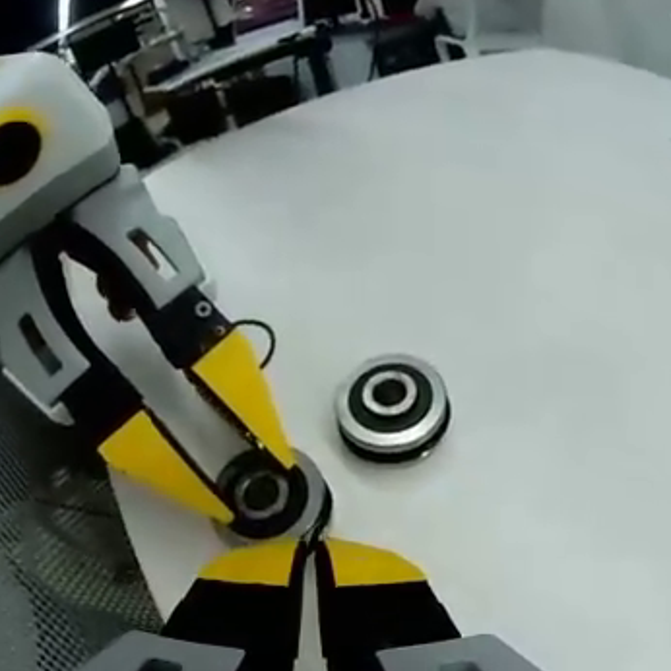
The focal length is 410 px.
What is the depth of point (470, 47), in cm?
140.6
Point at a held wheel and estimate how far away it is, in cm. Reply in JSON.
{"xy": [270, 493], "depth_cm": 13.1}
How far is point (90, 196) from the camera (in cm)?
12.6
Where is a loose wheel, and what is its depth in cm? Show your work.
Position in the image: (390, 404)
Edges: (336, 409), (448, 409)
Span in pixels = 448 − 336 = 112 px
Actual span ≈ 4.1 cm
Distance from the camera = focal length × actual span / span in pixels = 410 × 4.1 / 112 = 15.0 cm
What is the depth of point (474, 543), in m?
0.12
